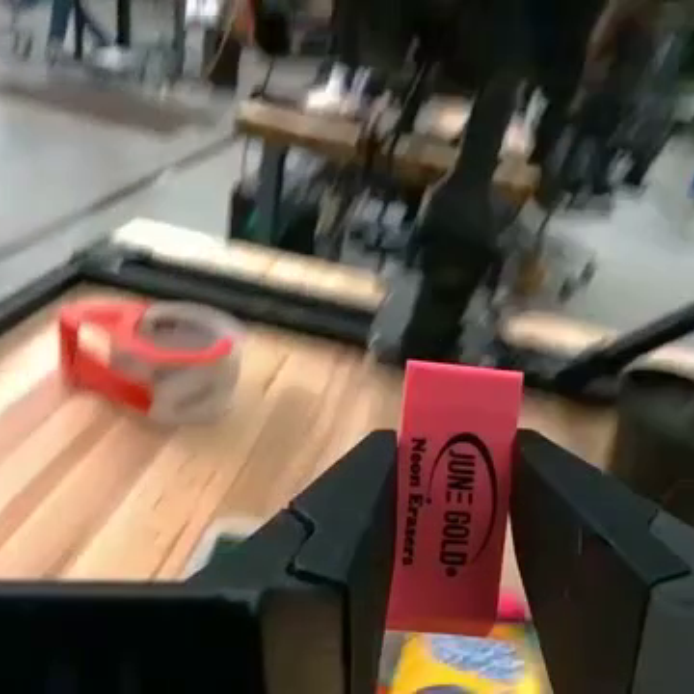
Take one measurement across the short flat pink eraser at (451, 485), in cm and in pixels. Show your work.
Real size ≈ 4.3 cm
Edges: (436, 631), (465, 366)
Size in pixels = √((465 - 436)² + (631 - 366)²) = 267 px
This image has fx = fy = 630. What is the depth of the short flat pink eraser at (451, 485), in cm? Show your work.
Depth = focal length × real size / size in pixels = 630 × 4.3 / 267 = 10.1 cm
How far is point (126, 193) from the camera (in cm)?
328.8
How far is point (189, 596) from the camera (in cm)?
3.5
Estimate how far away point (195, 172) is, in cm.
378.8
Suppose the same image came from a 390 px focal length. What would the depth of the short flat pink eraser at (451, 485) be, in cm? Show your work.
Depth = focal length × real size / size in pixels = 390 × 4.3 / 267 = 6.3 cm
